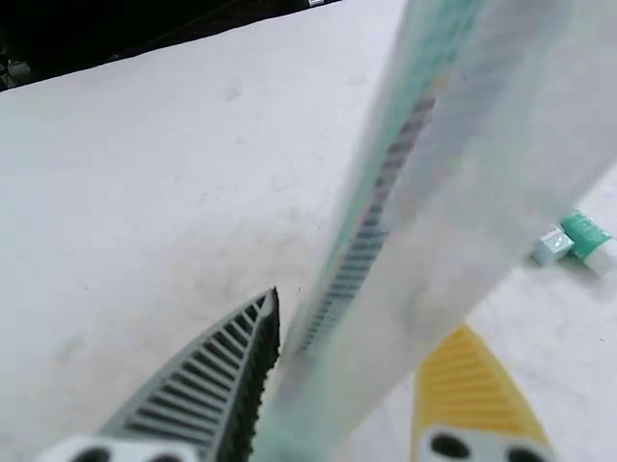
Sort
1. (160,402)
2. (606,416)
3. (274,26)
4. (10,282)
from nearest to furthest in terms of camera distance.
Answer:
(160,402) → (606,416) → (10,282) → (274,26)

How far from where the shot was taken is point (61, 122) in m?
0.349

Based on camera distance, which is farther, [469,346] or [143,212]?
[143,212]

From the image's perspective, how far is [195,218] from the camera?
274 millimetres

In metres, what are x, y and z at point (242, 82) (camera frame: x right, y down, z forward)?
(-0.056, -0.125, 0.368)

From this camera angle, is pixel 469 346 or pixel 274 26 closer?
pixel 469 346

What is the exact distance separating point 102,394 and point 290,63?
29.7cm

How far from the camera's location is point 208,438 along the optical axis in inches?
3.10

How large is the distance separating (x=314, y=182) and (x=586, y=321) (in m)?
0.170

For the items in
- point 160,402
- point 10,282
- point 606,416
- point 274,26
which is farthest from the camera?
point 274,26

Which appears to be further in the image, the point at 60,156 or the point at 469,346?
the point at 60,156

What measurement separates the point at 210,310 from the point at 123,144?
165 millimetres

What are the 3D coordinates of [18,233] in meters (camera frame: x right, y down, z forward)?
(-0.187, 0.002, 0.282)

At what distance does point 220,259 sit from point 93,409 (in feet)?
0.316

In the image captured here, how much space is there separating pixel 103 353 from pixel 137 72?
0.264 metres

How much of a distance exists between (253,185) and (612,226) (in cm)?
21.7

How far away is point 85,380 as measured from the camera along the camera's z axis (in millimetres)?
215

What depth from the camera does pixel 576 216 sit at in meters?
0.234

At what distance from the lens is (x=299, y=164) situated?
301 mm

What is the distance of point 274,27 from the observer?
1.374 ft

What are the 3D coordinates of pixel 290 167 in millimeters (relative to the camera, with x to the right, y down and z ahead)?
(-12, -43, 299)

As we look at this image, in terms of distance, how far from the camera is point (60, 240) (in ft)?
0.897

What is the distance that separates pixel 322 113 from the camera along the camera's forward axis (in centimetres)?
33.6
